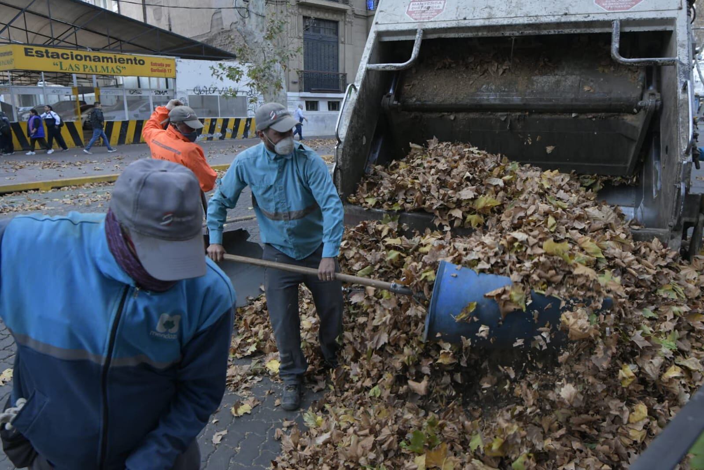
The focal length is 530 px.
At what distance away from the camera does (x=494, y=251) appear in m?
2.78

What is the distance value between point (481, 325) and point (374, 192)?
6.05 ft

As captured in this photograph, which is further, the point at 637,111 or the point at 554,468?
the point at 637,111

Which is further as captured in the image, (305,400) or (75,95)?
(75,95)

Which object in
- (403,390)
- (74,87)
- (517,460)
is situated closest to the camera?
(517,460)

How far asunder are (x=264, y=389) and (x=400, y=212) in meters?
1.55

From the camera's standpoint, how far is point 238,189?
3354mm

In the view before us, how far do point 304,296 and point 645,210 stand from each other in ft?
9.00

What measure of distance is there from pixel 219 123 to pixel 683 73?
18.9 metres

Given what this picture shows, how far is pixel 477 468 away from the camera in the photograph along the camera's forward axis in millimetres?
2395

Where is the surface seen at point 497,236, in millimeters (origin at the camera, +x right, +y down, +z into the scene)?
(813, 6, 2967)

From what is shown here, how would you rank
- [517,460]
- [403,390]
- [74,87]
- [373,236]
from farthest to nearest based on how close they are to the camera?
[74,87], [373,236], [403,390], [517,460]

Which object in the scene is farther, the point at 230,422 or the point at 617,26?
the point at 617,26

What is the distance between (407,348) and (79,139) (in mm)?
17627

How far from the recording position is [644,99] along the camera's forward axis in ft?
13.4

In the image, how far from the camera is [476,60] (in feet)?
15.9

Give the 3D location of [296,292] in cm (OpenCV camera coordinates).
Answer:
(-35, 37, 335)

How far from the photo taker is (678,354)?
2.88m

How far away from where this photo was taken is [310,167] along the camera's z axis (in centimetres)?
316

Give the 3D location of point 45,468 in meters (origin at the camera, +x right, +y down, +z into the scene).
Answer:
(-0.88, 0.67, 1.52)

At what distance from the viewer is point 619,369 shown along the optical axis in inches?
105

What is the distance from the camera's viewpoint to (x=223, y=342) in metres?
1.54

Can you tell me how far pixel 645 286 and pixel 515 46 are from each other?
103 inches
